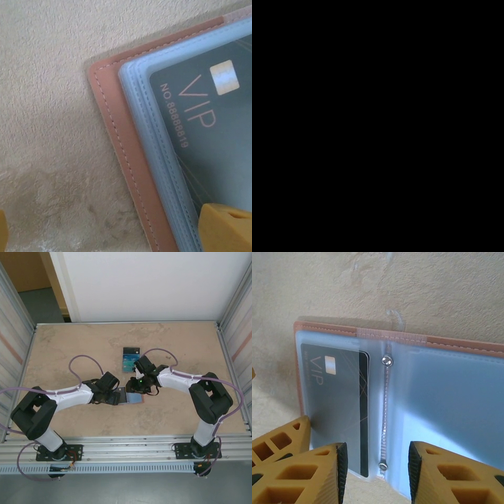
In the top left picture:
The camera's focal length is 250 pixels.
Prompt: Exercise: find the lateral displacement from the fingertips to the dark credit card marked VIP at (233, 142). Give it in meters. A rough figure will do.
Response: right by 0.05 meters

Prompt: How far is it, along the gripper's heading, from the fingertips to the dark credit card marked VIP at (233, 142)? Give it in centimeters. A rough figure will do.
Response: 1 centimeter

